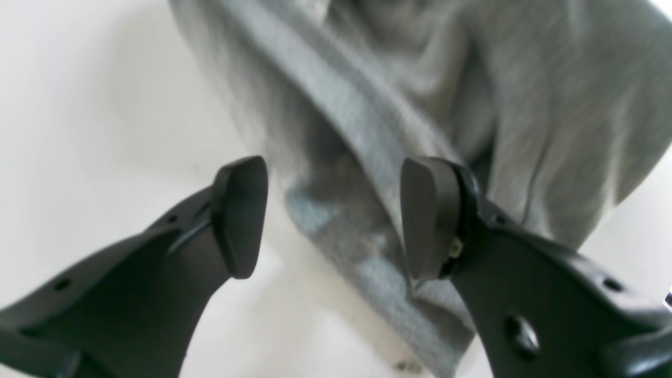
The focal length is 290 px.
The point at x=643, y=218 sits 180 mm from the camera.
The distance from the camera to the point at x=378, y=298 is 142 mm.
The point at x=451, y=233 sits 79 mm from the camera.
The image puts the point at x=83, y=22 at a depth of 157 mm.
